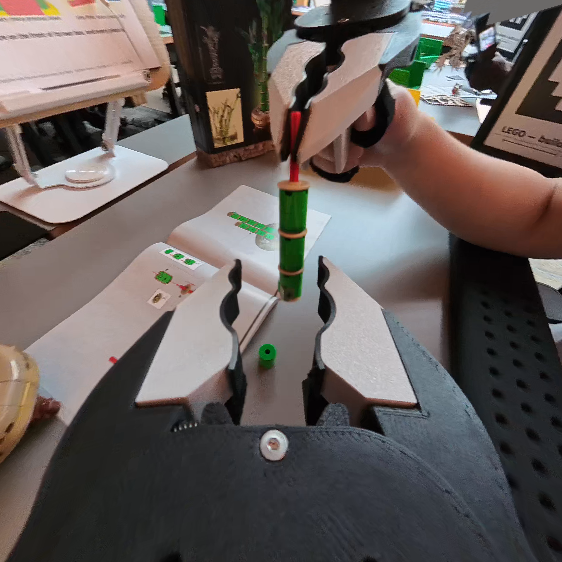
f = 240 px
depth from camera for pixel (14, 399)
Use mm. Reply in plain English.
The distance between the lens and pixel (14, 399) is 155mm.

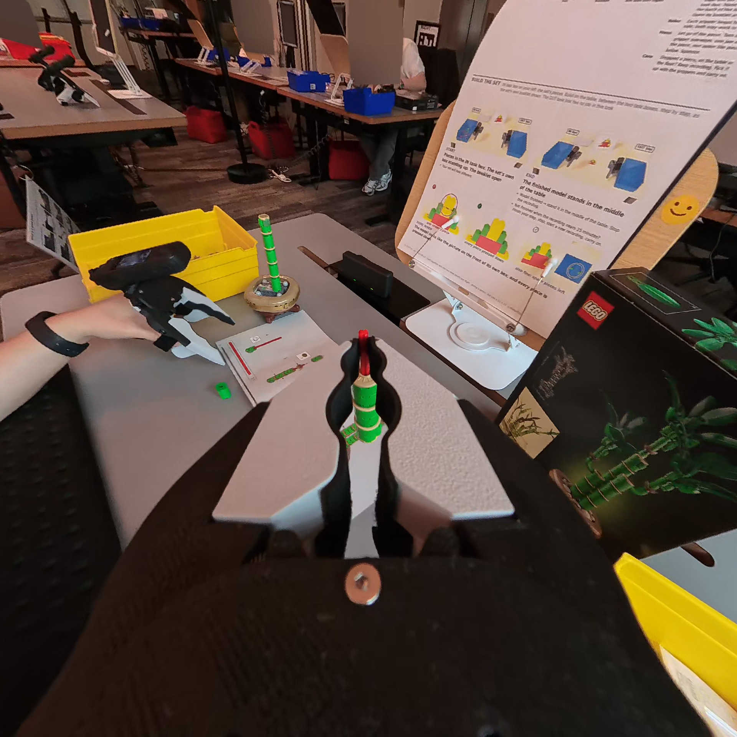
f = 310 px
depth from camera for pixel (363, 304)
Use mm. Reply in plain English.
The distance between the lens and pixel (363, 304) is 651mm.

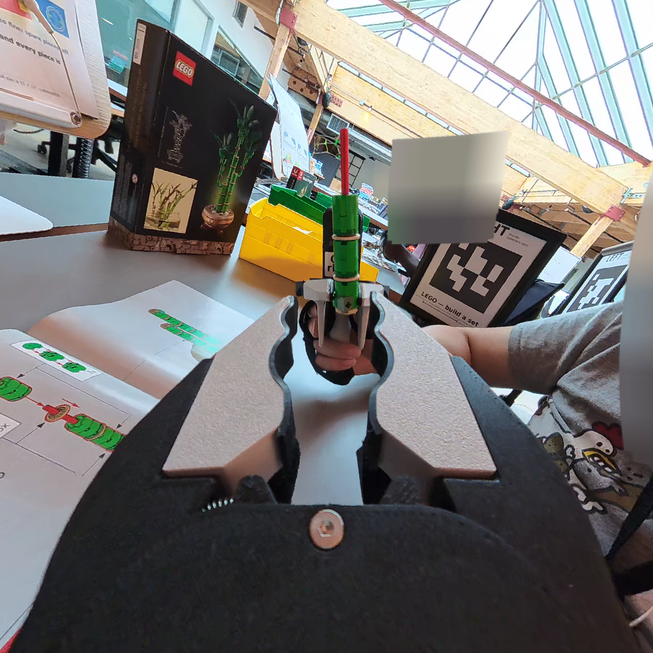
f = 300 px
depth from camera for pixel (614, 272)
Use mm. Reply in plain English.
The distance between the lens and pixel (614, 272) is 753mm.

